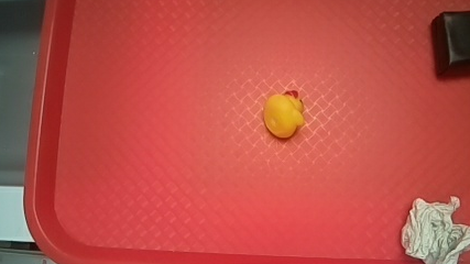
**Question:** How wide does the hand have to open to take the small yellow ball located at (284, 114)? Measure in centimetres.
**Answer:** 3.3 cm

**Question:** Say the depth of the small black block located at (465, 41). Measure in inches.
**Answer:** 10.9 in

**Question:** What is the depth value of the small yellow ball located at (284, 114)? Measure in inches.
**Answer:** 10.9 in

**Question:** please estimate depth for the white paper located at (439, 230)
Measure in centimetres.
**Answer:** 26.0 cm

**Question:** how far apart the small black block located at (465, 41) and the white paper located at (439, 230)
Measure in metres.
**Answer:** 0.150 m

